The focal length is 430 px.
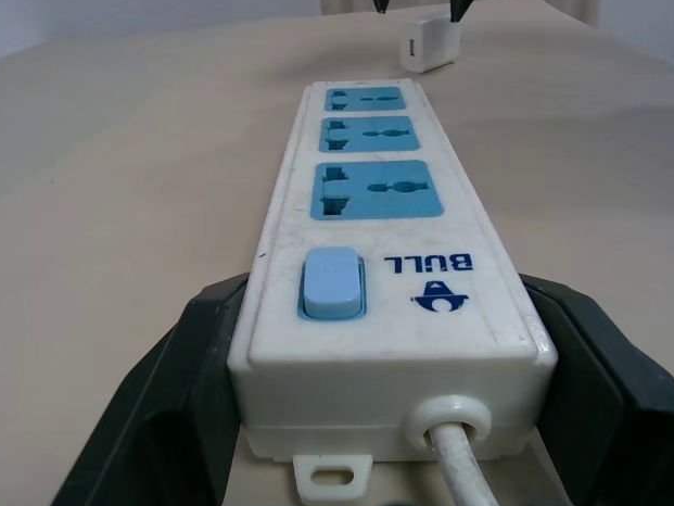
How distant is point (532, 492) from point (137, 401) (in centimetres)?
7.5

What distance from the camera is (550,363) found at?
0.069 m

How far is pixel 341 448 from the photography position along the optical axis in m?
0.082

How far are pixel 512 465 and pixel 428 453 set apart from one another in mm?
18

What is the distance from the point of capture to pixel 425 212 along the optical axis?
10.3 cm

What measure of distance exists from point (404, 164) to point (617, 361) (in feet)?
0.263

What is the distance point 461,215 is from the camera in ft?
0.333

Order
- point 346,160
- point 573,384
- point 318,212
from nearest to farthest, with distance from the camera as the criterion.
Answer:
point 573,384, point 318,212, point 346,160

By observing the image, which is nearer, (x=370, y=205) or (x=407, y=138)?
(x=370, y=205)

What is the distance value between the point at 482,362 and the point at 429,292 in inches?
0.66

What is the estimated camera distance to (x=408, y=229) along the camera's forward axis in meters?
0.098

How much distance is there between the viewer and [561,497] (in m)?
0.082

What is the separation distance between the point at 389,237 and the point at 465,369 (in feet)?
0.117

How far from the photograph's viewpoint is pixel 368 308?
7.9 cm

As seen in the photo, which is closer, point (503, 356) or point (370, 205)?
point (503, 356)

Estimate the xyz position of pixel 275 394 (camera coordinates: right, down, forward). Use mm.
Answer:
(-11, 24, 73)

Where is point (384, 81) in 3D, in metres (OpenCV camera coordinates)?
(0.023, -0.083, 0.207)

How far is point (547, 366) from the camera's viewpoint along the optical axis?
69 mm

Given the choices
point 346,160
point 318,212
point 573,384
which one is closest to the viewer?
point 573,384

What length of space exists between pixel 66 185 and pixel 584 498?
259 mm

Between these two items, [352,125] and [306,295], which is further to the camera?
[352,125]

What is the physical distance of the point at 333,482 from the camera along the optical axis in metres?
0.084

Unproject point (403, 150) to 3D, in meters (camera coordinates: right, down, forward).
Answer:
(0.021, -0.033, 0.137)
